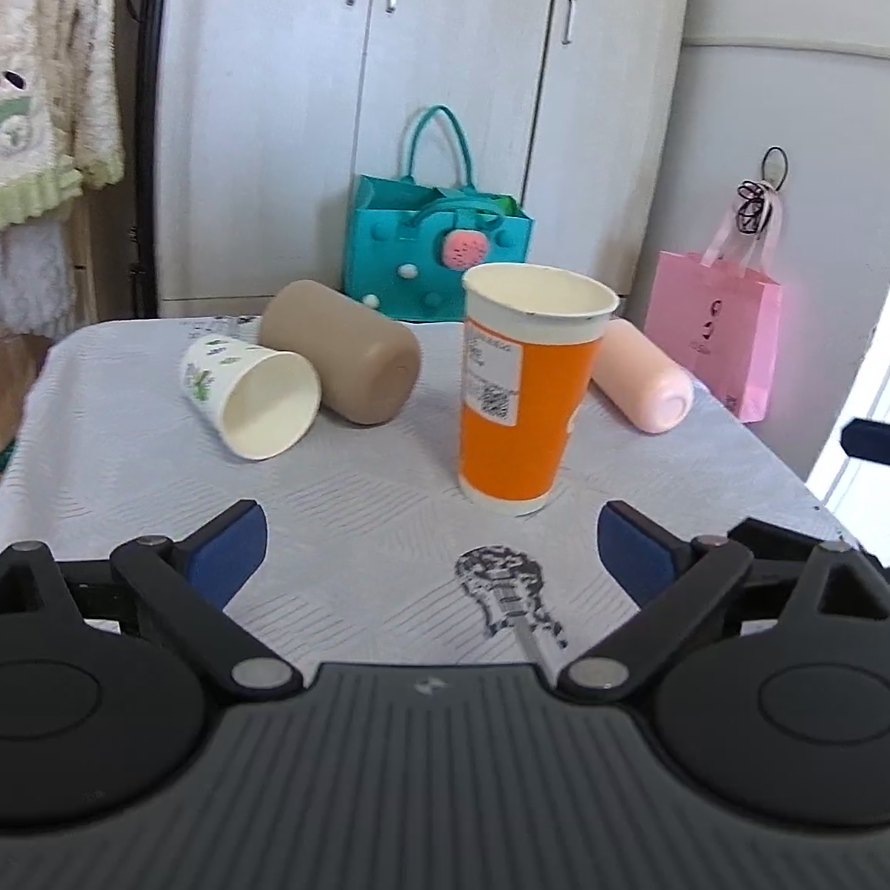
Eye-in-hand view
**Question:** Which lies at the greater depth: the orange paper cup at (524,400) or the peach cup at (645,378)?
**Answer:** The peach cup.

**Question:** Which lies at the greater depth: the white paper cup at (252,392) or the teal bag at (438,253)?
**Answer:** The teal bag.

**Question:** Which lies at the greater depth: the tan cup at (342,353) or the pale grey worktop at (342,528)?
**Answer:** The tan cup.

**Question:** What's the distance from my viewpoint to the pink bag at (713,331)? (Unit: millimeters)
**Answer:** 945 mm.

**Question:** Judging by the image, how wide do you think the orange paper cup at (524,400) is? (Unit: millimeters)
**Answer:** 66 mm.

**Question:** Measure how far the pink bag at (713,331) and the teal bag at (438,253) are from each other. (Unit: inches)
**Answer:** 20.4 in.

